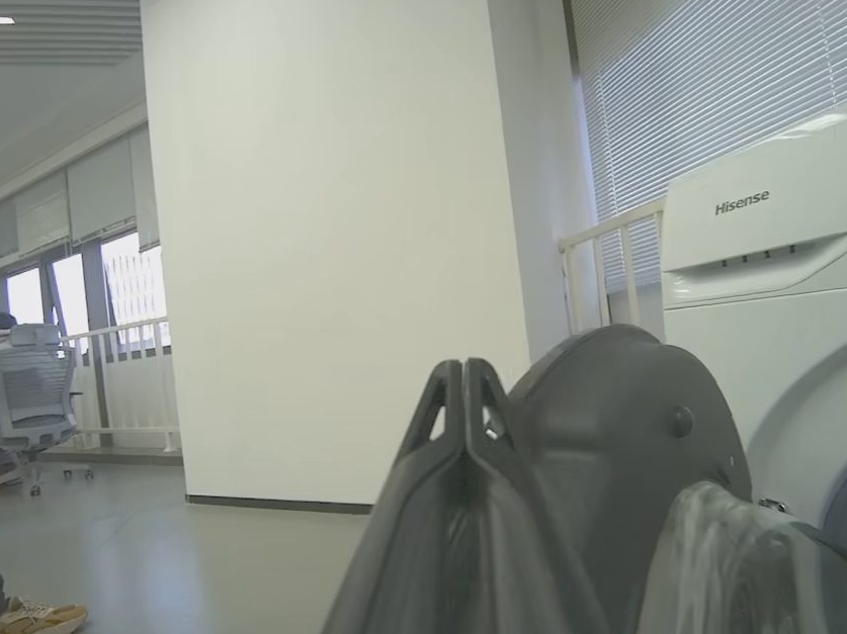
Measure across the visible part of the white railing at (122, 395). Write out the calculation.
Real span ≈ 71.3 cm
Opposite edges: (115, 325), (128, 446)
Span in the image = √((128 − 115)² + (446 − 325)²) = 122 px
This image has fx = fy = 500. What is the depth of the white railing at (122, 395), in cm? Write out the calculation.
Depth = focal length × real span ÷ span in the image = 500 × 71.3 ÷ 122 = 292.2 cm
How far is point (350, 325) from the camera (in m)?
1.858
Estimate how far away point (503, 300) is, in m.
1.633
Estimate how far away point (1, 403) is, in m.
2.377
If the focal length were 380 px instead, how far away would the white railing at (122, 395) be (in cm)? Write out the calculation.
Depth = focal length × real span ÷ span in the image = 380 × 71.3 ÷ 122 = 222.1 cm
